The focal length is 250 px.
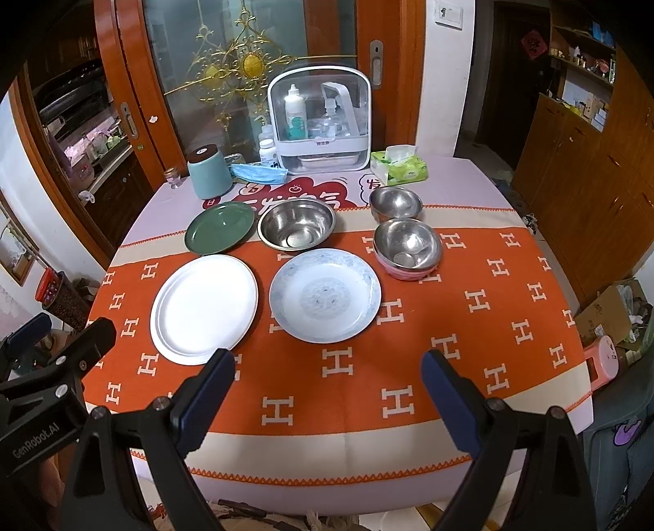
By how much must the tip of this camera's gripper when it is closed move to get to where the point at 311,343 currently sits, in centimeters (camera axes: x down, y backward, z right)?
(6.0, -24.6, -2.6)

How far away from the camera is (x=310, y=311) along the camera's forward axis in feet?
1.313

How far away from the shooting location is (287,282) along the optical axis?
424 mm

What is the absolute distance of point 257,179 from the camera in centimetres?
62.8

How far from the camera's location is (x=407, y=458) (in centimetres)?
26.5

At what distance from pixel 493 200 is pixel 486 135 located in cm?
282.1

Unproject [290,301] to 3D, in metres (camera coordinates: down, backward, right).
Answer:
(0.034, -0.410, -0.063)

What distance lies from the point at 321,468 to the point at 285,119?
727 mm

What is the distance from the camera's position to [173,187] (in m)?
0.702

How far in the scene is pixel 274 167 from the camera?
0.652 meters

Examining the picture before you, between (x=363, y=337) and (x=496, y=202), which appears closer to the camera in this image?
(x=363, y=337)

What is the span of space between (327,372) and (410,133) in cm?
73.6

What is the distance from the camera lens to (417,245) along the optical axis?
41.9cm

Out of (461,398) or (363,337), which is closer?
(461,398)

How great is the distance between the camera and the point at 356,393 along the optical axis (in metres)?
0.326

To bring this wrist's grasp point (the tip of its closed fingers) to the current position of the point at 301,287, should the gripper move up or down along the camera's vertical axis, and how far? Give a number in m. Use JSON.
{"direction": "up", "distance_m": 0.025}

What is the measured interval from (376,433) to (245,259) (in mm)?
393

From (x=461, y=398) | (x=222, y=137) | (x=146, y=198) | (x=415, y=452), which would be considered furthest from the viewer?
(x=146, y=198)

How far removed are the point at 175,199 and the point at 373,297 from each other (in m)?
0.677

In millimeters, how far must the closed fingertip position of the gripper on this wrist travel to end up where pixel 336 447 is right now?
243

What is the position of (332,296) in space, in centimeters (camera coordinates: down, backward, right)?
(2.6, -41.5, 0.8)

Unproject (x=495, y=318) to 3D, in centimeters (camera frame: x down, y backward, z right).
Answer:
(6.8, -37.4, 30.1)

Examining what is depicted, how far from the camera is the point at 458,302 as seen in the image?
0.400m

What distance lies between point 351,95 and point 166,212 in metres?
0.609

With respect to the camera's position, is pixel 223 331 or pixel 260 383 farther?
pixel 223 331

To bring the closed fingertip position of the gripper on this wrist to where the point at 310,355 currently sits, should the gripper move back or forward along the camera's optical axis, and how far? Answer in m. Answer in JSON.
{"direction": "forward", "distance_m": 0.234}

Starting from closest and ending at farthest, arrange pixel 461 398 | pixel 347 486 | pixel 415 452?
1. pixel 461 398
2. pixel 347 486
3. pixel 415 452
